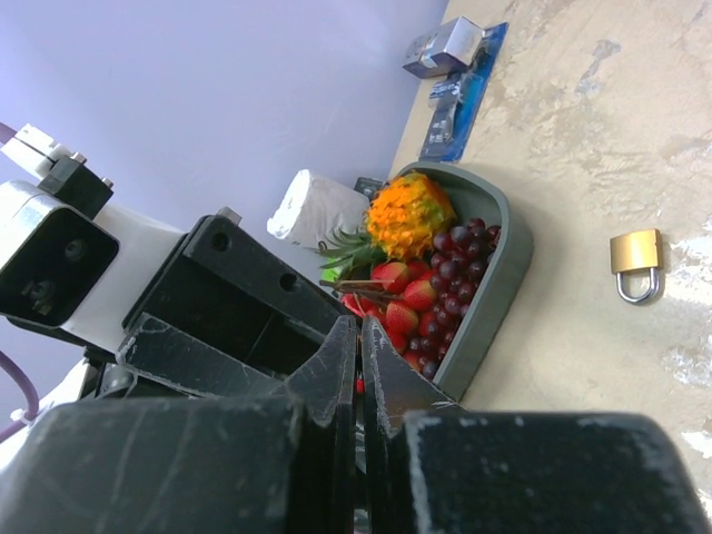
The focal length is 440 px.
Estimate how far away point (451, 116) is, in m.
0.614
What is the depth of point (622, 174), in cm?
38.6
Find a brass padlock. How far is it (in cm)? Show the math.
Pixel: (636, 250)
Opposite edges: (636, 231), (636, 303)
Span in the image = 303 - 231 = 72 px
True span ≈ 5.7 cm
Depth = focal length · true span / span in the image = 440 · 5.7 / 72 = 34.8 cm
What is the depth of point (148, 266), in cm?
17.6
